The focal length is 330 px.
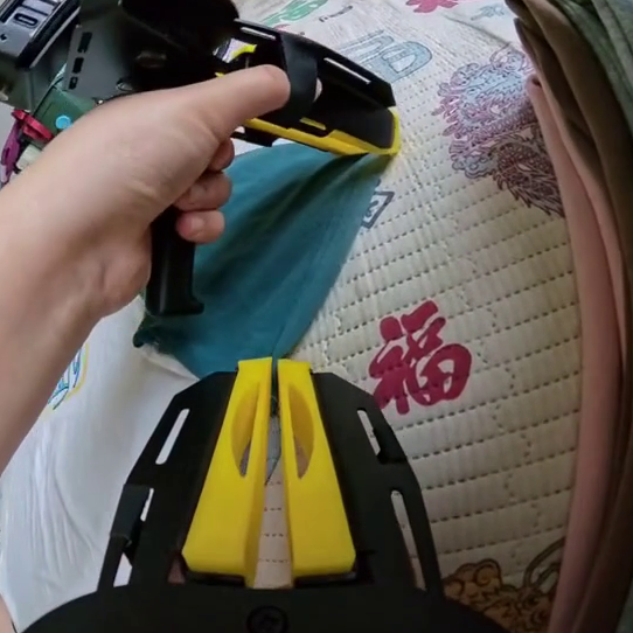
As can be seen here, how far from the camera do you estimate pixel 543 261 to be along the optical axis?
157 millimetres

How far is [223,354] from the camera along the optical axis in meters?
0.218

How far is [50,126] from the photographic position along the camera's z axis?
1.514 m

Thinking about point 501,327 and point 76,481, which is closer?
point 501,327

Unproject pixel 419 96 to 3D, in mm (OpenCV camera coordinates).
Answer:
(94, -194, 253)

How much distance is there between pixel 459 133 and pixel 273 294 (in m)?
0.185

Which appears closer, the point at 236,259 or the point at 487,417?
the point at 487,417

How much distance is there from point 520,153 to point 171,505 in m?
0.259

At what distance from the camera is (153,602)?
0.119 ft

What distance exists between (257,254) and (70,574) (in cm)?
39.7

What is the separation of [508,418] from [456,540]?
0.062 m

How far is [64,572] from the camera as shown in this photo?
0.745 ft

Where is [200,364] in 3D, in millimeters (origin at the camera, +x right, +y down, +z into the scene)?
(-79, 32, 212)

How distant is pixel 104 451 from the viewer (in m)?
0.253

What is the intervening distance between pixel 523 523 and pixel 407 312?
124 mm

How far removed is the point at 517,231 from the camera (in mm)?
170

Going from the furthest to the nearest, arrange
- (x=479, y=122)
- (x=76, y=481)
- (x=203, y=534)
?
(x=76, y=481)
(x=479, y=122)
(x=203, y=534)

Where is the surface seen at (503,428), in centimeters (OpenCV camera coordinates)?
(9.0, 4.9, 13.6)

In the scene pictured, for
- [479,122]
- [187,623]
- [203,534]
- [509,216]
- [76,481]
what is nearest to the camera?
[187,623]

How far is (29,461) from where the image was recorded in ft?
1.180

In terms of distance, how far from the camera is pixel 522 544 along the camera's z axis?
10.9cm

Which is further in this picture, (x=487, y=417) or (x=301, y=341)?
(x=301, y=341)

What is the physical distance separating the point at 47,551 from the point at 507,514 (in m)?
0.507
